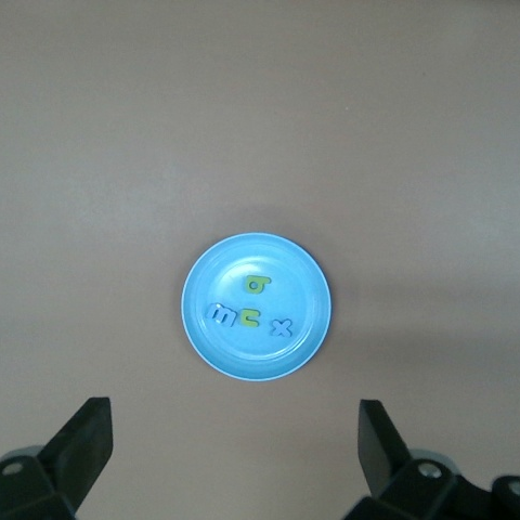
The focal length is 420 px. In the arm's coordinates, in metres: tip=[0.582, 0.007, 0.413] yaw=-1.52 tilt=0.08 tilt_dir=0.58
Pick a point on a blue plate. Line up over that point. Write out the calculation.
Blue plate: at (256, 293)
Going straight down, the gripper lands at: (266, 303)
Error right in the image ~ -0.014 m
Error up in the image ~ 0.016 m
Image right, in the arm's axes = (cos(yaw), sin(yaw)) = (cos(-1.52), sin(-1.52)) = (0.051, -0.999)
Image up, in the arm's axes = (-sin(yaw), cos(yaw)) = (0.999, 0.051)
Move = error right * image right + error up * image up = -0.014 * (0.051, -0.999) + 0.016 * (0.999, 0.051) = (0.015, 0.015) m
Goal = tip + move = (0.582, 0.007) + (0.015, 0.015) = (0.597, 0.022) m
Distance to move = sqrt(0.015**2 + 0.015**2) = 0.021 m
Lined up already (within 0.02 m)? 0.021 >= 0.02, so no
